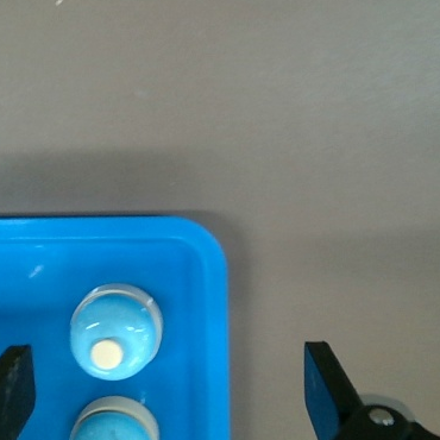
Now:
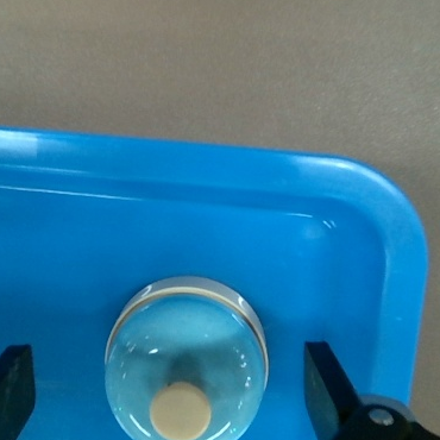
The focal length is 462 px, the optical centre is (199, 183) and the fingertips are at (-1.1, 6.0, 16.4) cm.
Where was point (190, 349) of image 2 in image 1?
[110, 322]
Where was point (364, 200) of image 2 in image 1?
[190, 238]
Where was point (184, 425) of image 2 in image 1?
[109, 360]
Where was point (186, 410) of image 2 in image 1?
[109, 353]
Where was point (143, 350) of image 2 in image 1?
[87, 325]
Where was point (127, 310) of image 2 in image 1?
[81, 305]
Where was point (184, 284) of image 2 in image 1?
[110, 288]
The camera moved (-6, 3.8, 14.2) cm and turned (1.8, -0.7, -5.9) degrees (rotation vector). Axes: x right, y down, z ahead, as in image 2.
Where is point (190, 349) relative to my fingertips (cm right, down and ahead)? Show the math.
In image 1: (110, 322)
Lens distortion: small
With the camera's turn undone = (110, 322) rotated by (-1.8, 0.7, 5.9) degrees = (100, 328)
Parallax in x = 100 - 190 = -90 px
Pixels from centre = 100 - 199 = -99 px
Depth = (focal length × move right - pixels from centre × move ahead) / parallax = (462 × (-6) - (-99) × 14.2) / (-90) = (-2772 - (-1405.8)) / (-90) = -1366.2 / (-90) = 15.2 cm
Right of the camera = (x - centre x) × depth / focal length = (190 - 199) × 15.2 / 462 = -0.3 cm
Down from the camera = (y - centre y) × depth / focal length = (349 - 183) × 15.2 / 462 = 5.5 cm
From the fingertips = (right, down, depth) - fingertips = (-0.3, 5.5, 15.2) - (-1.1, 6.0, 16.4) = (0.8, -0.5, -1.2) cm
Would closing now pinch that exact spot? yes
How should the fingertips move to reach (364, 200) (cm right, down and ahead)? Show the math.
In image 1: (190, 238)
Lens distortion: small
With the camera's turn undone = (190, 238) rotated by (-1.8, 0.7, 5.9) degrees = (189, 252)
Parallax in x = 189 - 364 = -175 px
Pixels from centre = 189 - 199 = -10 px
Depth = (focal length × move right - pixels from centre × move ahead) / parallax = (462 × (-6) - (-10) × 14.2) / (-175) = (-2772 - (-142)) / (-175) = -2630 / (-175) = 15.0 cm
Right of the camera = (x - centre x) × depth / focal length = (364 - 199) × 15.0 / 462 = 5.4 cm
Down from the camera = (y - centre y) × depth / focal length = (200 - 183) × 15.0 / 462 = 0.6 cm
From the fingertips = (right, down, depth) - fingertips = (5.4, 0.6, 15.0) - (-1.1, 6.0, 16.4) = (6.5, -5.4, -1.4) cm
Would closing now pinch that exact spot? no
